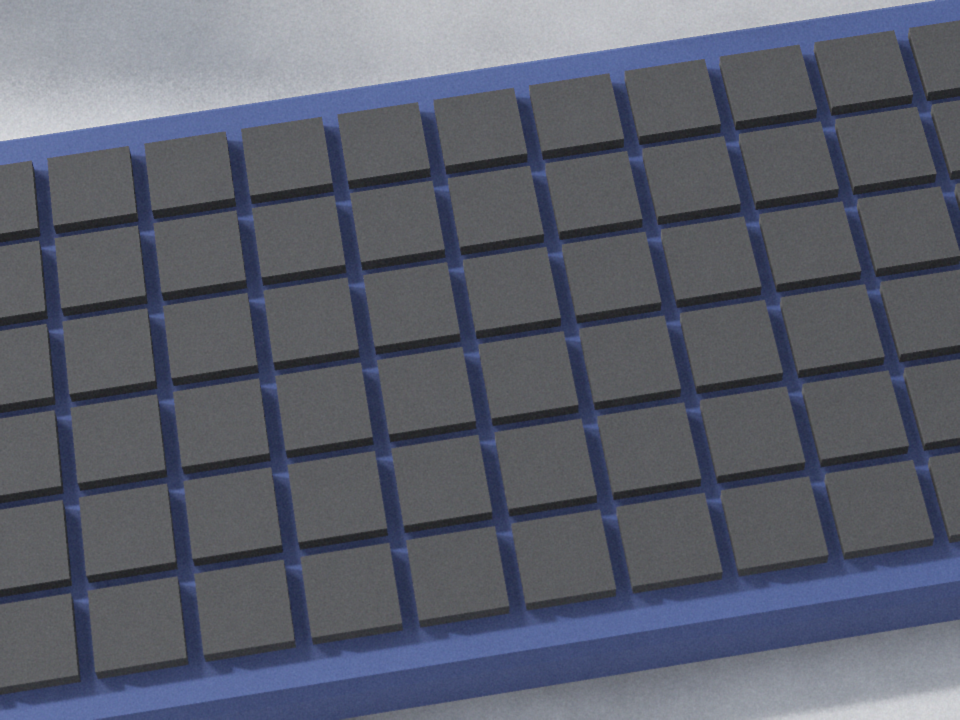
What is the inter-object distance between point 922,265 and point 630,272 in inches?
2.16

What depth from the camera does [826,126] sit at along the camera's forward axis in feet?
1.78

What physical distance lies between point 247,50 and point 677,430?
0.13 meters

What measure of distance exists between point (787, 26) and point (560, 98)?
4.9 centimetres

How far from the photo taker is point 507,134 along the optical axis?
54.2 cm

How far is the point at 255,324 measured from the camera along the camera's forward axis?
525 mm

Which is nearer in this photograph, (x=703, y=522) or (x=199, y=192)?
(x=703, y=522)

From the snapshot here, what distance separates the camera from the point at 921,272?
20.69 inches

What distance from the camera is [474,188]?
0.54 metres

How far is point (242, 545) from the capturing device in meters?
0.50

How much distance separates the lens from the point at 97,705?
19.15 inches

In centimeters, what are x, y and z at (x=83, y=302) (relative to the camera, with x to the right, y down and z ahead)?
(-7.5, -1.1, 52.6)

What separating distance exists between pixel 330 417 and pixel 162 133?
0.248ft

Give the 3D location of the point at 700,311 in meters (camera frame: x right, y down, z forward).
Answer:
(0.041, -0.009, 0.519)

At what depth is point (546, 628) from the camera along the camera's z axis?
491mm

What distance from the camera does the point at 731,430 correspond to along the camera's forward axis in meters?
0.51

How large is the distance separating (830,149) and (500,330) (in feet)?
0.25

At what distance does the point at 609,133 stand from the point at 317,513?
9.8 cm

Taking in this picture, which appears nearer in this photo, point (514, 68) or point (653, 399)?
point (653, 399)

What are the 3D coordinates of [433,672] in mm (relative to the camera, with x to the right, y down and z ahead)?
(-8, 55, 488)
